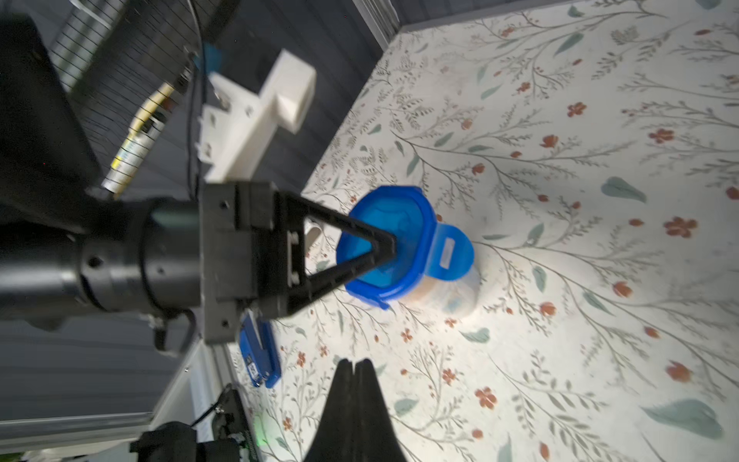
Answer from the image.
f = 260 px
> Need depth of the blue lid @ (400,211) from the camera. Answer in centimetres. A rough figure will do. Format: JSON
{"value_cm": 19}
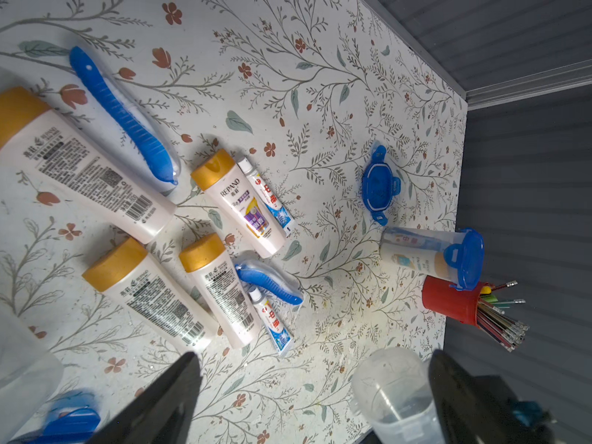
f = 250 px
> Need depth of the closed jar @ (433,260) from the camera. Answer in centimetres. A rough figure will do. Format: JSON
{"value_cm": 37}
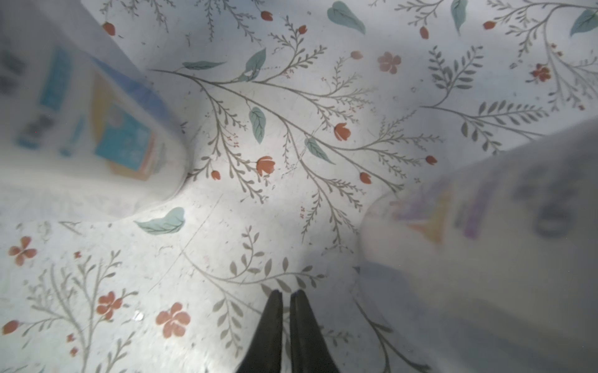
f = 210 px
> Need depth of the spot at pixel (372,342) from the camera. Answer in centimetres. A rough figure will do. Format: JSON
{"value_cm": 11}
